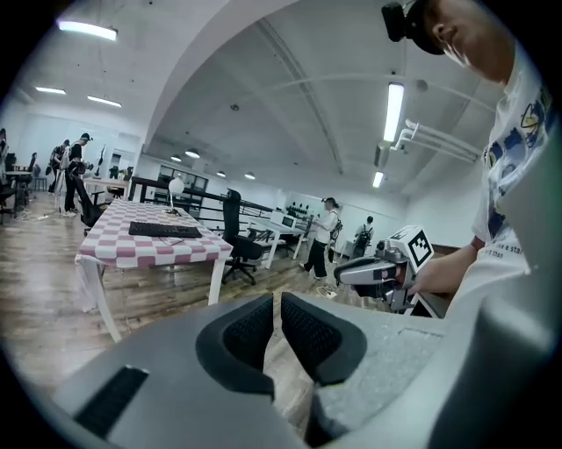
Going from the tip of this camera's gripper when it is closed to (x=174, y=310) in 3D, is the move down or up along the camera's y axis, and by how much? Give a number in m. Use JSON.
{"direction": "down", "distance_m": 0.721}

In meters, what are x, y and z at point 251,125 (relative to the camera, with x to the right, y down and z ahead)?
(-0.946, -3.236, 3.669)

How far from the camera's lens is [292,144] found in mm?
4316

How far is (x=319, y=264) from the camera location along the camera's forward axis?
257.8 centimetres

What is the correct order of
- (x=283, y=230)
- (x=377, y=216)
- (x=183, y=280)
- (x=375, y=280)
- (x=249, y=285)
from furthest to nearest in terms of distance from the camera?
(x=377, y=216) → (x=283, y=230) → (x=249, y=285) → (x=183, y=280) → (x=375, y=280)

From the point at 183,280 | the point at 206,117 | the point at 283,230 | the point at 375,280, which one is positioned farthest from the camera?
the point at 206,117

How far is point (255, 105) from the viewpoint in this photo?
8.945 ft

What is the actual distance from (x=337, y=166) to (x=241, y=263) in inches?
197.35

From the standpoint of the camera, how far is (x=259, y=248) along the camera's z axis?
1.88m

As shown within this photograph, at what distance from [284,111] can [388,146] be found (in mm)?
2547

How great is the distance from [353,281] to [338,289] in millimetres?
2618

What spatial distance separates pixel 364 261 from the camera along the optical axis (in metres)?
0.24

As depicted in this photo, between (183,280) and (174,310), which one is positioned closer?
(174,310)

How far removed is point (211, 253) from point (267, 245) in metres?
2.76

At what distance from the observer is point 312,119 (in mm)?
2820

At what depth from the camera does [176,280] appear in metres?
1.27

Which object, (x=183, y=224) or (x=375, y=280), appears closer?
(x=375, y=280)

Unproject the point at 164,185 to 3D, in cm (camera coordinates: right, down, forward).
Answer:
(-148.0, -51.0, 134.0)

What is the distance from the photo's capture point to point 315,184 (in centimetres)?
607.6

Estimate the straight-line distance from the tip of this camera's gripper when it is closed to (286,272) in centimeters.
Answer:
253.0

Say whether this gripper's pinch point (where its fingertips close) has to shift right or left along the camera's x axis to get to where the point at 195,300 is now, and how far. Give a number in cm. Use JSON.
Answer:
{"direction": "left", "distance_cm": 88.8}

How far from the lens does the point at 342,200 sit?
220.67 inches

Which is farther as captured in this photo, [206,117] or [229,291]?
[206,117]

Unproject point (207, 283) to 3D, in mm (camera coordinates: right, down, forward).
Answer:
(-908, 728, 1456)

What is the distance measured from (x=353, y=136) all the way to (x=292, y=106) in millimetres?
1724

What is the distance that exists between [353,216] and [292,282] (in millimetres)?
4603

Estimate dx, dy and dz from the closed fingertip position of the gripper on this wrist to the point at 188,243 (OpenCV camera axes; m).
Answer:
(-0.544, 0.051, 0.569)
